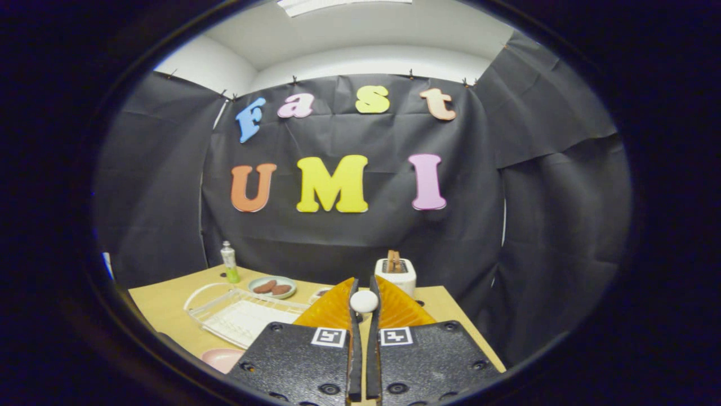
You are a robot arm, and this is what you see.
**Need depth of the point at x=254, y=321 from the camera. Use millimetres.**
333 mm or so.

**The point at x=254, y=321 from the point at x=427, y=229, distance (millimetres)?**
About 817 mm, straight-line.

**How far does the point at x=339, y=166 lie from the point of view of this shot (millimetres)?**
The depth is 852 mm.

